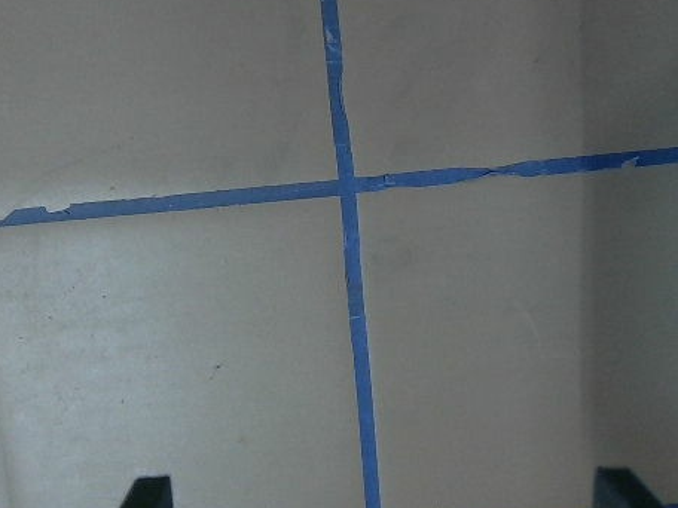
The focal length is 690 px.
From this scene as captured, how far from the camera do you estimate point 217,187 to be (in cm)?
43.0

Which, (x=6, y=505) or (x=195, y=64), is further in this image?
(x=6, y=505)

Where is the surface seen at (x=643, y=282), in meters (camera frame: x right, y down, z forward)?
(0.196, 0.019, 0.446)

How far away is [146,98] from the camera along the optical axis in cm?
41.9

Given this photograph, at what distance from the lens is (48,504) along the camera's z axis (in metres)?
0.466

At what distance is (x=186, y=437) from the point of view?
459 millimetres

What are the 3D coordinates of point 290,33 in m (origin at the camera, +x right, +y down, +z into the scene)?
(-0.029, -0.134, 0.414)

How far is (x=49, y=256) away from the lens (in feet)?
1.430

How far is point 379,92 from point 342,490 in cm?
26.5

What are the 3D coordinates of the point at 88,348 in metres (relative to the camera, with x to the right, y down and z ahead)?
(-0.163, 0.061, 0.447)

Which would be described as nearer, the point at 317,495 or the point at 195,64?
the point at 195,64

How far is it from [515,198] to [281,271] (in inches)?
6.12

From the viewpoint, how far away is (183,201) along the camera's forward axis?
0.431 metres

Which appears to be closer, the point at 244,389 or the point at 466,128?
the point at 466,128

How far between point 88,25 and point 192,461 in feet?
0.941

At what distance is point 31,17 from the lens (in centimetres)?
40.9

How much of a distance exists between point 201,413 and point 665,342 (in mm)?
309

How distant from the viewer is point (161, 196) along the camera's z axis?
16.93 inches

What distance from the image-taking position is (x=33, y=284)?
43.9cm

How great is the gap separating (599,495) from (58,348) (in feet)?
1.264

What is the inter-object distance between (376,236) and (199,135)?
0.128m
